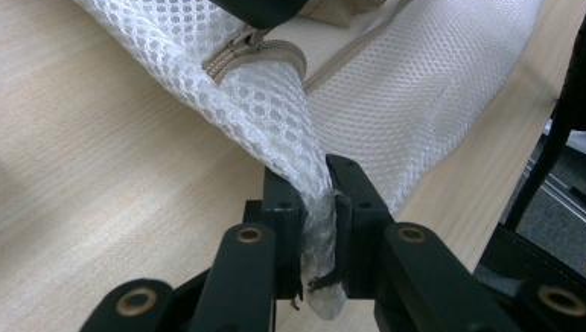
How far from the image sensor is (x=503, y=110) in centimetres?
20.0

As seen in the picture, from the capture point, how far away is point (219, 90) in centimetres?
8.7

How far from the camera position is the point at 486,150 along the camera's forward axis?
18.1 centimetres

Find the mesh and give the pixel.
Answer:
[296, 121]

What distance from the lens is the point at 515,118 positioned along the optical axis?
20.0 centimetres

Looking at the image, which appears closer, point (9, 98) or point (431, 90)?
point (9, 98)

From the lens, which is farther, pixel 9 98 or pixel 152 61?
pixel 9 98

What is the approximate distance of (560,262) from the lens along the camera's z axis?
31.0 centimetres

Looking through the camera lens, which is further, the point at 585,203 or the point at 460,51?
the point at 585,203

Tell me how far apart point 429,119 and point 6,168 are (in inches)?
7.25

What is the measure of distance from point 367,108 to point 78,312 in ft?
0.47

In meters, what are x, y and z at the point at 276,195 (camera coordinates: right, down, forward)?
(-0.004, 0.007, 0.075)

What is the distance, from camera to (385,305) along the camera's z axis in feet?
0.22

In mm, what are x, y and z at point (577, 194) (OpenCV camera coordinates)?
(899, 89, 1066)

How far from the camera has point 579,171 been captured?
113.2 cm

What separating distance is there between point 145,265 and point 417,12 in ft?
0.65

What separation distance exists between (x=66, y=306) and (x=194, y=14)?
0.329 ft

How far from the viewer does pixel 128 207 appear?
0.12 m
